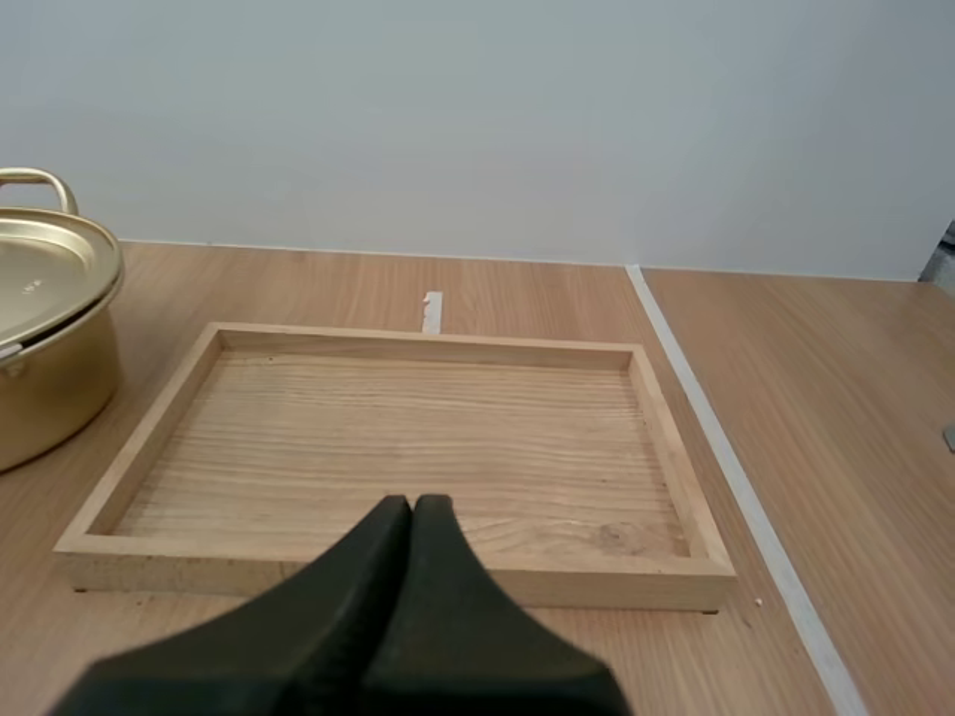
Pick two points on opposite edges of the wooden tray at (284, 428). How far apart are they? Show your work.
Real size ≈ 26.0 cm
Edge pixels: (119, 454), (694, 476)
Apparent size = √((694 − 119)² + (476 − 454)²) = 575 px
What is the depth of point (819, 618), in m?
0.239
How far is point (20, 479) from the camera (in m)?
0.269
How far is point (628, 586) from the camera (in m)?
0.229
